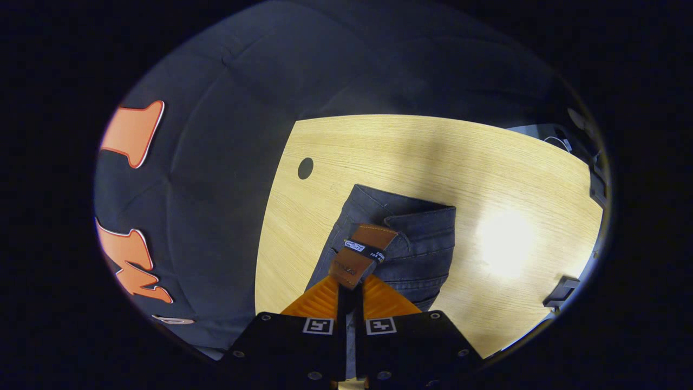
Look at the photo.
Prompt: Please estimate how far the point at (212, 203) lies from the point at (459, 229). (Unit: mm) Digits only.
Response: 479

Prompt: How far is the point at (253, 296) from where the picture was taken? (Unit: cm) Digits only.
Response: 50.3

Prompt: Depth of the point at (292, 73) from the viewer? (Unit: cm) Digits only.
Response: 30.6

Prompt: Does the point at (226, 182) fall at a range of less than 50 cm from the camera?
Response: yes

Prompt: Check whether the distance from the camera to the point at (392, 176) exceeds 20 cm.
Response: yes

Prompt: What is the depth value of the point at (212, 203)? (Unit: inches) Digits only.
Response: 12.3

